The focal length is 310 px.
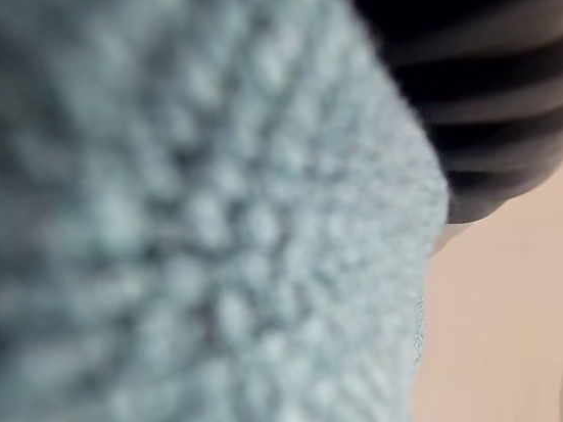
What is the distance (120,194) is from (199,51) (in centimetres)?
2.0

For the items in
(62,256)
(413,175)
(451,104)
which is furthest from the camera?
(413,175)

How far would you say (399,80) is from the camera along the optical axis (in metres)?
0.068

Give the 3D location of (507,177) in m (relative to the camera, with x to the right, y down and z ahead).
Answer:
(0.066, -0.010, 0.090)

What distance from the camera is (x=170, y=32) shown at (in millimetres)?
37

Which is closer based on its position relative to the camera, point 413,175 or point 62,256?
point 62,256

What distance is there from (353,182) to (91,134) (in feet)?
0.127

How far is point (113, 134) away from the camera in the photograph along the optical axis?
0.037 m

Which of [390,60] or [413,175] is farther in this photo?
[413,175]

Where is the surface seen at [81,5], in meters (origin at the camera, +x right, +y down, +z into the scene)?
(-0.022, -0.023, 0.035)

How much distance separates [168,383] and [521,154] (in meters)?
0.084

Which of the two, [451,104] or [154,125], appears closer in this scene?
[154,125]

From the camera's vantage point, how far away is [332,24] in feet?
0.133

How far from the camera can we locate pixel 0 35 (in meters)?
0.035

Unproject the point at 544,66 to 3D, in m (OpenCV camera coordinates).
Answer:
(0.043, -0.023, 0.051)

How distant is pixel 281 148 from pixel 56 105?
0.028 m

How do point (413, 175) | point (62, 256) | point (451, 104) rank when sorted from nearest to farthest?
point (62, 256) → point (451, 104) → point (413, 175)

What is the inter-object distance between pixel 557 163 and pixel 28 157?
12.3cm

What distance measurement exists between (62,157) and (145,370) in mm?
26

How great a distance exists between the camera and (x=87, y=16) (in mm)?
35

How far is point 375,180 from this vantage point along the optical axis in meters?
0.058

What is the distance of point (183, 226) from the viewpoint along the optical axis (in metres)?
0.038

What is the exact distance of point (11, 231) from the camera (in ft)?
0.114
